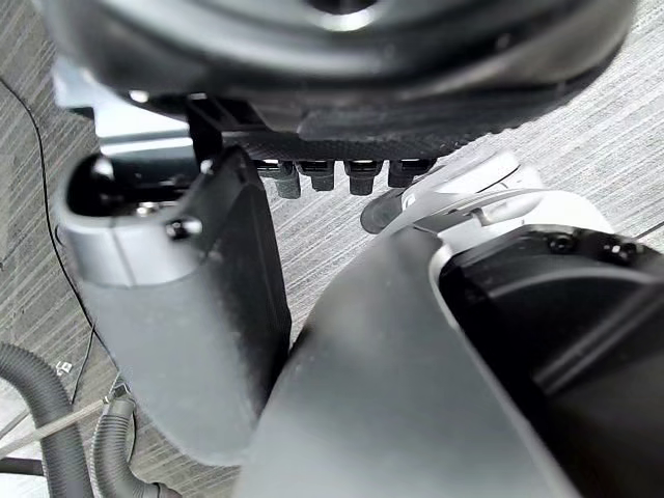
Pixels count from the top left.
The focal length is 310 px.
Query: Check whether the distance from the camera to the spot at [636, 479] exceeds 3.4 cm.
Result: Yes.
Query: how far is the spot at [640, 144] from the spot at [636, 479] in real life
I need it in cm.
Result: Approximately 73.7 cm.
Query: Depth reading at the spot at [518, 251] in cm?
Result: Approximately 10.6 cm.
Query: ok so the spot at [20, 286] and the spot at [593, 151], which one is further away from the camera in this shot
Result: The spot at [20, 286].
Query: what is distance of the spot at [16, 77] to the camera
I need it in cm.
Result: Approximately 79.9 cm.
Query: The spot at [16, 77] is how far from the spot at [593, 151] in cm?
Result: Approximately 137.0 cm.
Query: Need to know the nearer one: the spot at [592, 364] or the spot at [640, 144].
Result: The spot at [592, 364].
